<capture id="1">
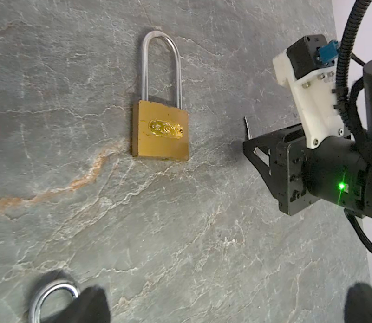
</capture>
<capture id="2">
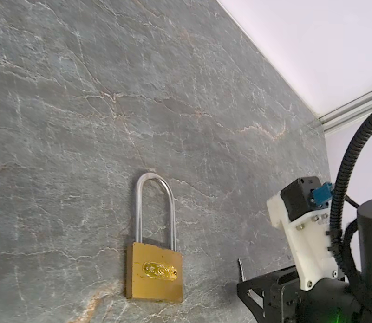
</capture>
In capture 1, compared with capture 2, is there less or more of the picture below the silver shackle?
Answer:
more
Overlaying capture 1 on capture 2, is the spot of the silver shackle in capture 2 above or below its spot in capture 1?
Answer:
below
